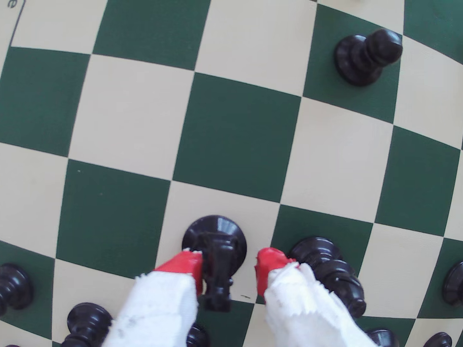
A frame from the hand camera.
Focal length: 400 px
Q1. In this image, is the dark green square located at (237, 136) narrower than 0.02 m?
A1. no

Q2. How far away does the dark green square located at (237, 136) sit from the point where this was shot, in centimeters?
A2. about 13.0 cm

